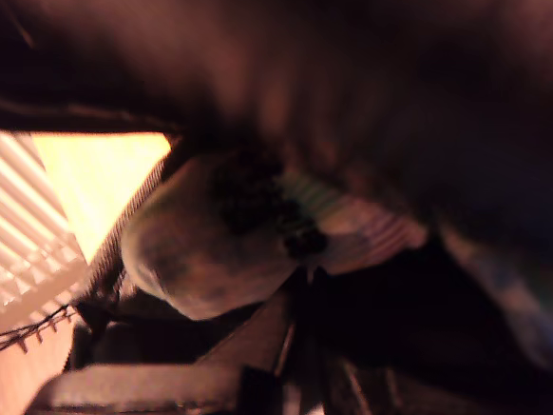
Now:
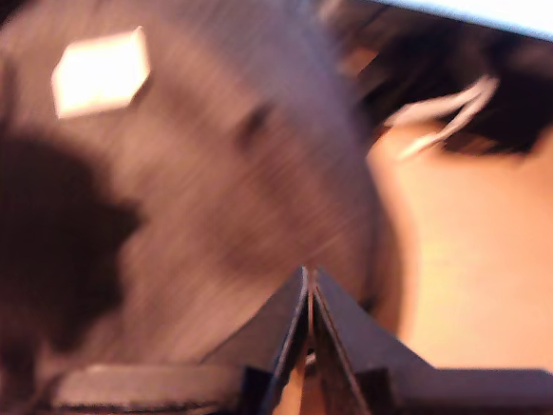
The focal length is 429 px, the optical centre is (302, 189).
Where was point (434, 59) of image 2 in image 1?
out of view
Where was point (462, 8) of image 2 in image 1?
out of view
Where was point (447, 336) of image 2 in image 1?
out of view
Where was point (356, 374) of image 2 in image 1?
on the gripper
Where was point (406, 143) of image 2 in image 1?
out of view
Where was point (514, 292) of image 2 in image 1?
out of view
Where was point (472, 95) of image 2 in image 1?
out of view
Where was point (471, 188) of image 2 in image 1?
out of view
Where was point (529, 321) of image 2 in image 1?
out of view
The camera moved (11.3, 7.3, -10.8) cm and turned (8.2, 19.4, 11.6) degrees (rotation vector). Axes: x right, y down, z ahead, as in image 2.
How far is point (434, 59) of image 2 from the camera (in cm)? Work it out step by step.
In image 1: out of view, so can't triangulate
Estimated depth: about 55.2 cm
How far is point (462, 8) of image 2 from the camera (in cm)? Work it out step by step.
In image 1: out of view, so can't triangulate
Estimated depth: about 43.8 cm
